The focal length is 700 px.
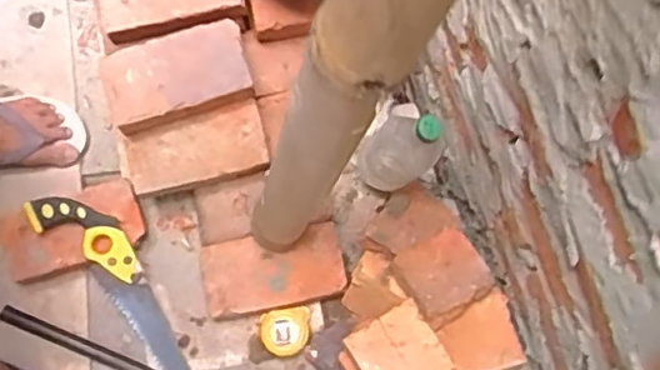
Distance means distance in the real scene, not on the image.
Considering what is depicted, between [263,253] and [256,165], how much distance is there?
11.9 centimetres

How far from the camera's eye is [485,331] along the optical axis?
878 mm

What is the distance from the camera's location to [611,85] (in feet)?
1.882

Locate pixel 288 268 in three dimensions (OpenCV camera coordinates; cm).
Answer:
(-5.6, 11.2, 94.4)

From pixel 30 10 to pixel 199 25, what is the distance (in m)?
0.318

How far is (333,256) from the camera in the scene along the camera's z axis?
3.092 feet

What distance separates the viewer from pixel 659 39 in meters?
0.505

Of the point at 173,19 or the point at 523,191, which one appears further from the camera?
the point at 173,19

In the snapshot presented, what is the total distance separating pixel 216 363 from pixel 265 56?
17.26 inches

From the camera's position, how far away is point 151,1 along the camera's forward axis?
91.4 centimetres

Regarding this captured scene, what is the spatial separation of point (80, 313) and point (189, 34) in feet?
1.359

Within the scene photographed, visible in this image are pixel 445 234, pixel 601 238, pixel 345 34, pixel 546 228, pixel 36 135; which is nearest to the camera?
pixel 345 34

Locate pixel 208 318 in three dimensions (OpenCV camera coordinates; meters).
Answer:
(-0.170, 0.185, 0.975)

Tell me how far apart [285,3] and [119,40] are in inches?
8.96

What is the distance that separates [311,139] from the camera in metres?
0.582

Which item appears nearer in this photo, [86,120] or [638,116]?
[638,116]

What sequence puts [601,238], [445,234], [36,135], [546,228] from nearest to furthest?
1. [601,238]
2. [546,228]
3. [445,234]
4. [36,135]

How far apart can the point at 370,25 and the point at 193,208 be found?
0.672m

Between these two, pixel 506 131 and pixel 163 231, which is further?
pixel 163 231

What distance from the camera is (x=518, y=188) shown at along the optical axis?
0.814 meters

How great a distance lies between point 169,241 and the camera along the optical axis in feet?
3.297

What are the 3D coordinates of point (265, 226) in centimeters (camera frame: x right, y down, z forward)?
(-8.1, 5.2, 87.6)

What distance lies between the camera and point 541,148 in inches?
28.32
